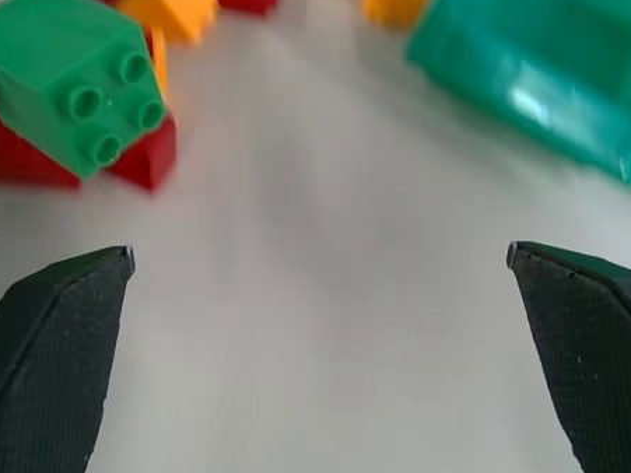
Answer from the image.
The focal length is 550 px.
camera to the spot at pixel (560, 410) distance pls

about 8.9 centimetres

Work out how far the spot at pixel (561, 398) is from the spot at pixel (86, 149).

about 12.4 centimetres

From the camera, how far is the spot at pixel (561, 398)?

about 8.8 centimetres

Depth of the spot at pixel (565, 399) from the viewer?

about 8.6 centimetres

If you measured from the camera, would the spot at pixel (86, 149) or the spot at pixel (585, 111) be closer?

the spot at pixel (86, 149)

Now find how far the spot at pixel (627, 323) is from the spot at pixel (560, 410).

about 2.4 centimetres

how far apart the spot at pixel (565, 399) and the spot at pixel (188, 137)

about 19.5 centimetres

